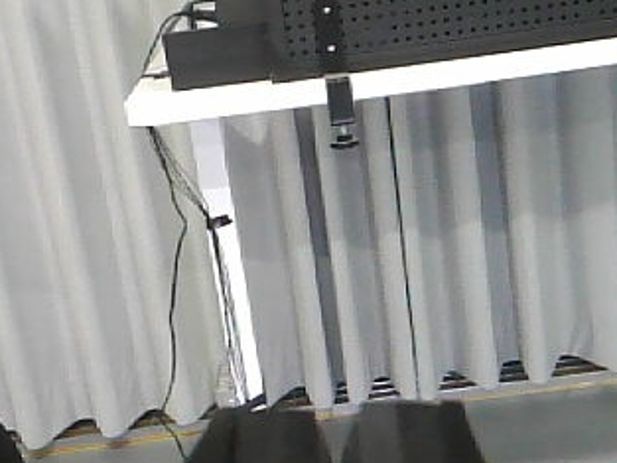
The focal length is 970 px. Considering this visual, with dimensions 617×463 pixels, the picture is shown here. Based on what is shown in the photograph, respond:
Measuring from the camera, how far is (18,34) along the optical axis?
5.934 feet

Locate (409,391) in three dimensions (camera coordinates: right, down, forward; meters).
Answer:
(0.212, 0.335, 2.032)

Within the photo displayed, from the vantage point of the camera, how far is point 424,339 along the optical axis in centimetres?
202.5

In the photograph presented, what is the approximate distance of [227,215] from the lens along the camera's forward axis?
1467 millimetres

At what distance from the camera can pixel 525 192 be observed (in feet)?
6.348

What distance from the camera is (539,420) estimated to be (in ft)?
6.444

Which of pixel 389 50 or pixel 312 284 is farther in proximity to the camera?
pixel 312 284

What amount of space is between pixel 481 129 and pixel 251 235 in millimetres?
511

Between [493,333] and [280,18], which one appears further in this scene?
[493,333]

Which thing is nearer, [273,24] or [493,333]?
[273,24]

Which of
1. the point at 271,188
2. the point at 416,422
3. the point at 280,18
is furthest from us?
the point at 271,188

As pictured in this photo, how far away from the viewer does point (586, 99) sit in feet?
6.215

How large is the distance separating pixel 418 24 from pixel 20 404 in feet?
4.327

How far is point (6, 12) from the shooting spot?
5.921ft

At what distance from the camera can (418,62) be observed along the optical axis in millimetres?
1169

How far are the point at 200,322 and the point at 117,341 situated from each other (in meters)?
0.176

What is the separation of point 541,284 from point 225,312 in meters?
0.790

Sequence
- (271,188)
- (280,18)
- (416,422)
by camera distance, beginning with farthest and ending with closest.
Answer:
(271,188)
(280,18)
(416,422)

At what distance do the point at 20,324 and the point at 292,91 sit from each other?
1097 millimetres

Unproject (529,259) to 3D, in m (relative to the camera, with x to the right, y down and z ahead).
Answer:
(0.453, 0.057, 1.977)

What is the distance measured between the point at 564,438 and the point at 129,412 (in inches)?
35.76

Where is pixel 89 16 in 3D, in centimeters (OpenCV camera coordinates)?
(-40.8, -40.3, 183.6)

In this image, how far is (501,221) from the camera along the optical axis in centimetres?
199.1
